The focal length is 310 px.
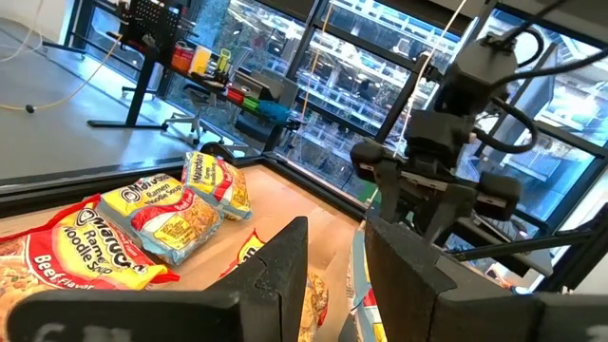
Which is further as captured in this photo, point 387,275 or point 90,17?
point 90,17

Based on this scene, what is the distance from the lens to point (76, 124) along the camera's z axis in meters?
2.38

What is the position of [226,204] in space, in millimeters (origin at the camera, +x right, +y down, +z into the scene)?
(-124, 48, 476)

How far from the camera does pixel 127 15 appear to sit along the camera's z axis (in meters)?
2.09

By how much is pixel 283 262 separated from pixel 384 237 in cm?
3.2

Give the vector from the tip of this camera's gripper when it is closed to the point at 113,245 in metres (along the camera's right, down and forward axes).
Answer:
(-0.180, 0.044, 0.158)

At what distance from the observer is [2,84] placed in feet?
7.96

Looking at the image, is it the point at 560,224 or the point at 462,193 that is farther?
the point at 560,224

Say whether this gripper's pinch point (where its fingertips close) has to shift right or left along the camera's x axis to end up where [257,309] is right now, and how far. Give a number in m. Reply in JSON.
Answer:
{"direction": "left", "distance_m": 0.017}

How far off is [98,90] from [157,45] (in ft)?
5.63

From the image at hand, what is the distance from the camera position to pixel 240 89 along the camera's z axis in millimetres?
2142

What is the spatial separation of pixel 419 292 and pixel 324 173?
341.3 centimetres

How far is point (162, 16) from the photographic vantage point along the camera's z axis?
2022 mm

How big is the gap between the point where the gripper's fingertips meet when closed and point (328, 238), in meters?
0.50

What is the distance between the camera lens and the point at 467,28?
287.0 cm

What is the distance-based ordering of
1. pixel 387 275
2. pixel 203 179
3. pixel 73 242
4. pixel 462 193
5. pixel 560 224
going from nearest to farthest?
pixel 387 275, pixel 73 242, pixel 462 193, pixel 203 179, pixel 560 224

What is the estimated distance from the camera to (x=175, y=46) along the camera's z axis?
2.03 metres

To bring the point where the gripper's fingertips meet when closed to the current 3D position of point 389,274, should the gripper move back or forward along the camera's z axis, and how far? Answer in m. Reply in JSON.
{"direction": "back", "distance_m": 0.028}

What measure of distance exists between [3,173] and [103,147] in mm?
723

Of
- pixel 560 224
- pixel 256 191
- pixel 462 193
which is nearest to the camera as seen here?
pixel 462 193

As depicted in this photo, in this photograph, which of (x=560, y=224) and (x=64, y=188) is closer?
(x=64, y=188)

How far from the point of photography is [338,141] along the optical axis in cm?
337.8

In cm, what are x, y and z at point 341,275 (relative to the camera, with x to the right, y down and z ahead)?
(5.5, 16.4, 49.3)

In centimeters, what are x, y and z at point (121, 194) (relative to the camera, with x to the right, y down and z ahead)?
(-20.4, 2.2, 33.5)

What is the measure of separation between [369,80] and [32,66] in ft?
11.10

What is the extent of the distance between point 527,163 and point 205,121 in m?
3.40

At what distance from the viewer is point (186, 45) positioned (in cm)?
207.2
